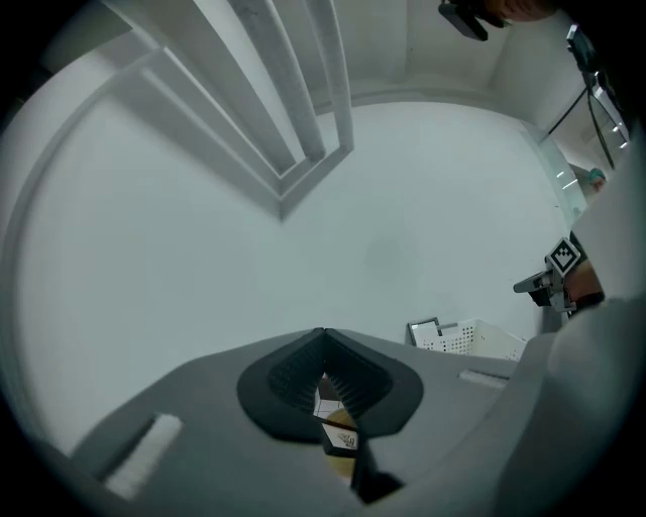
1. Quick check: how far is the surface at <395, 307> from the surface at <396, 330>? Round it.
12 centimetres
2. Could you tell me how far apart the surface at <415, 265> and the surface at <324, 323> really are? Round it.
56 centimetres
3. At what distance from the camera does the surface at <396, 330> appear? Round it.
68 centimetres
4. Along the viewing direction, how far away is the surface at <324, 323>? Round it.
77 centimetres
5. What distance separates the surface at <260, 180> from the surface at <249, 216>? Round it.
28 centimetres
